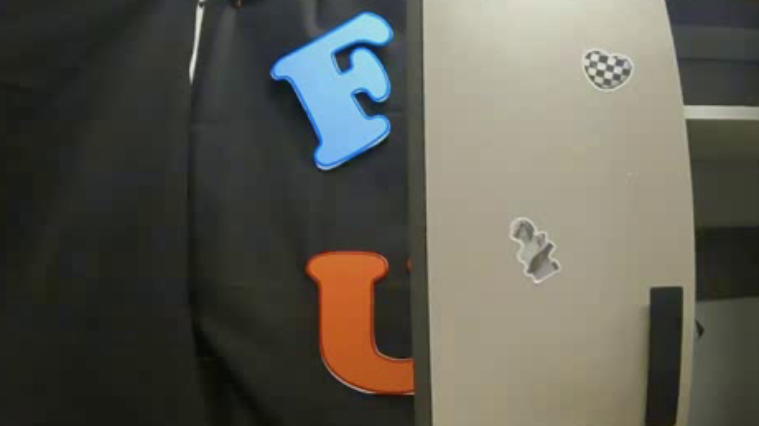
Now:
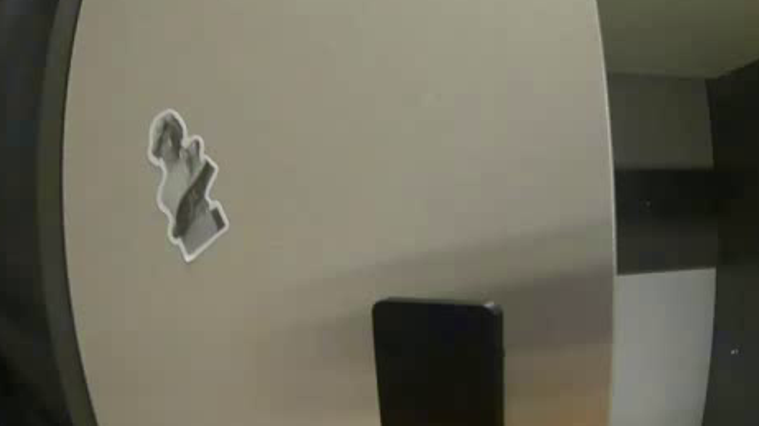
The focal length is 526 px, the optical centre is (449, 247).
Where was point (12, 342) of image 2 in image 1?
[242, 347]
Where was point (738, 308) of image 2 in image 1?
out of view
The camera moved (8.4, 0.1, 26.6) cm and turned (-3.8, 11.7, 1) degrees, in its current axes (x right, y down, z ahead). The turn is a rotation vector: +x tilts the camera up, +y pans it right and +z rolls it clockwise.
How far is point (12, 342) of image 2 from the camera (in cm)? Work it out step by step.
Same point in image 1: (242, 347)
Lens distortion: too large to triangulate
Depth by eye ≈ 57.9 cm
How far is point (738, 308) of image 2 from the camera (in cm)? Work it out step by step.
Same point in image 1: out of view, so can't triangulate
Depth by eye ≈ 45.1 cm
